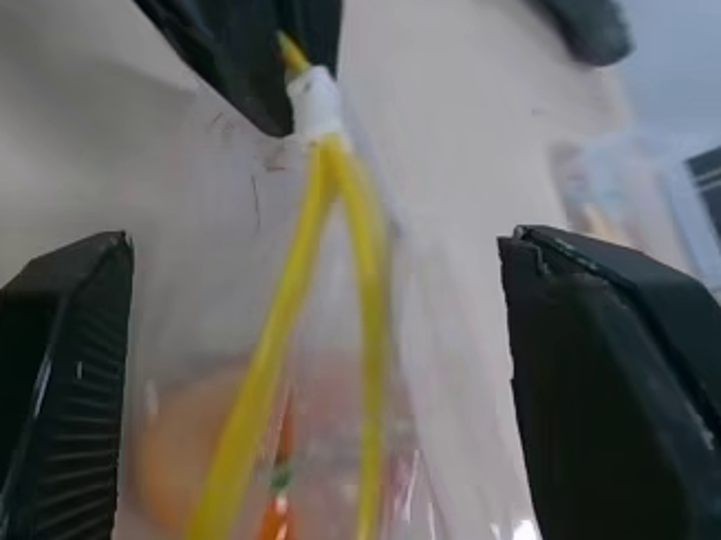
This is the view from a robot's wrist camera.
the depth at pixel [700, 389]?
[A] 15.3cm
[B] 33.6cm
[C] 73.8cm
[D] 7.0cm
[D] 7.0cm

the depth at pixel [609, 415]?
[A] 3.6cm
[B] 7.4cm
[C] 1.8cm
[B] 7.4cm

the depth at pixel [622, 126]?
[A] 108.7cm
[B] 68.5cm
[B] 68.5cm

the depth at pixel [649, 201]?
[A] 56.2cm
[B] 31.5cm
[A] 56.2cm

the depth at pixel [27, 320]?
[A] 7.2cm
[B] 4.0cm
[A] 7.2cm

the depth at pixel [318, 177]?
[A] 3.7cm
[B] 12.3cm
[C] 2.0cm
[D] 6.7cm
[B] 12.3cm

